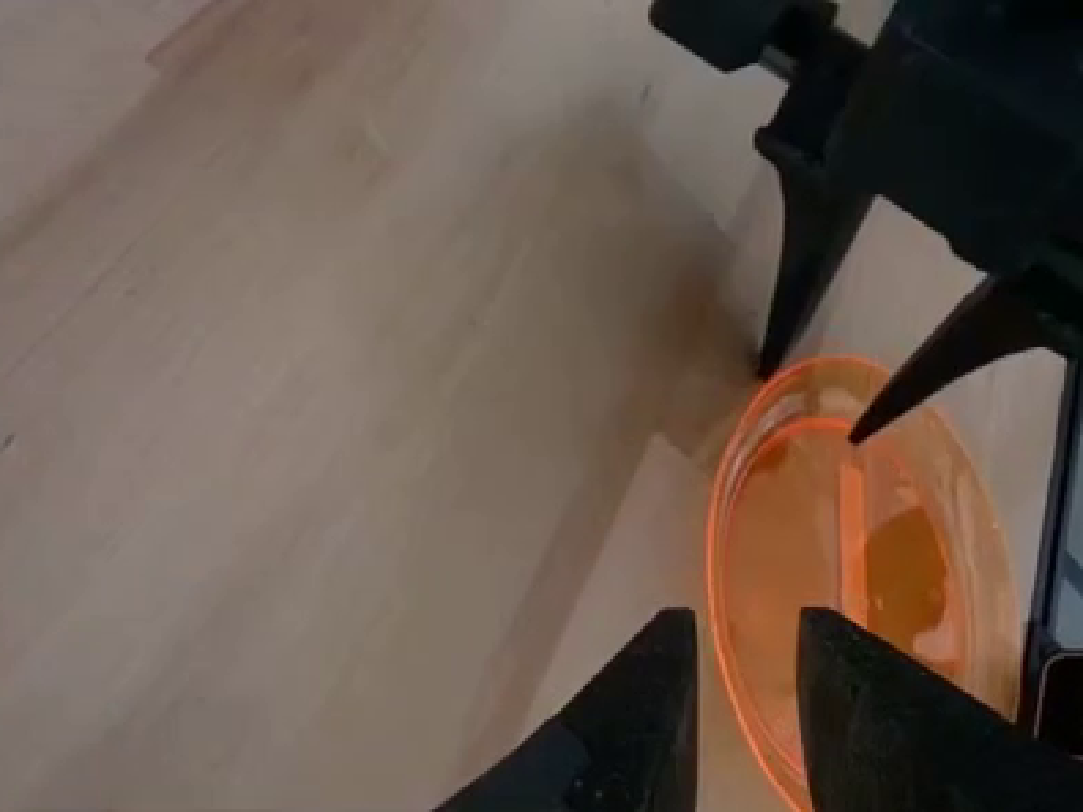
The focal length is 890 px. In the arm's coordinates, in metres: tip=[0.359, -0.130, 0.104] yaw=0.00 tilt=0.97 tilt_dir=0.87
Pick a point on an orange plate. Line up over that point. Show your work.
Orange plate: pixel (849, 529)
Going straight down, the gripper lands at: (376, 716)
Error right in the picture ≈ 0.154 m
Error up in the picture ≈ 0.070 m
Picture right, in the arm's axes = (cos(yaw), sin(yaw)) = (cos(0.00), sin(0.00)) = (1.000, 0.000)
Picture up, in the arm's axes = (-sin(yaw), cos(yaw)) = (0.000, 1.000)
Move = error right * picture right + error up * picture up = 0.154 * (1.000, 0.000) + 0.070 * (0.000, 1.000) = (0.154, 0.070) m
Target = tip + move = (0.359, -0.130) + (0.154, 0.070) = (0.513, -0.060) m
Length of the move = sqrt(0.154^2 + 0.070^2) = 0.169 m
Lined up to begin with (within 0.02 m)? 0.169 >= 0.02, so no
